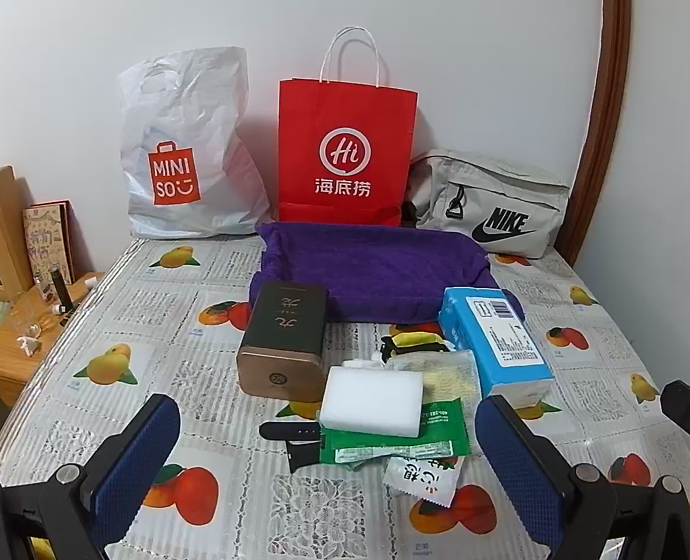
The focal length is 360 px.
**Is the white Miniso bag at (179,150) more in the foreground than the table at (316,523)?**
no

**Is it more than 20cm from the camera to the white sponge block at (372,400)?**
yes

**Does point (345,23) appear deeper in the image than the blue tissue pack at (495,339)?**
yes

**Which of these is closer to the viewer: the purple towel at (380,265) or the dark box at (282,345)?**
The closer one is the dark box.

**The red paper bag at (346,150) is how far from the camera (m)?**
Estimated at 0.568m.

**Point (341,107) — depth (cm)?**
Point (341,107) sits about 52.7cm away.

